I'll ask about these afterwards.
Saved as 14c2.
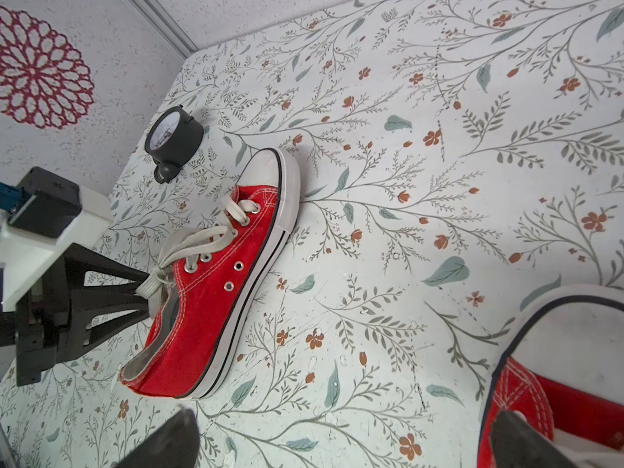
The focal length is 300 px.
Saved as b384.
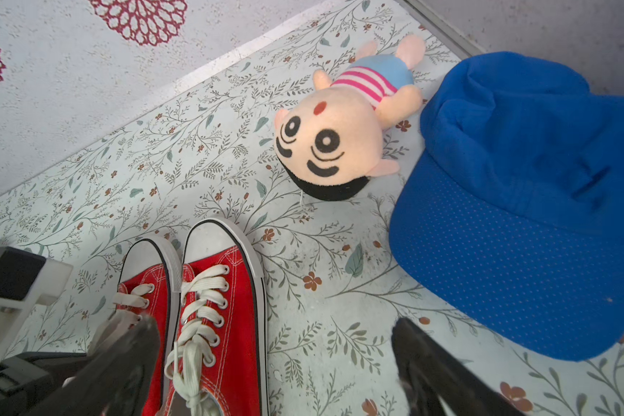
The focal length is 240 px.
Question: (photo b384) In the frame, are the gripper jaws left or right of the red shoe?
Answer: right

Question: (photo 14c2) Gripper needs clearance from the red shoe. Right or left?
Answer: right

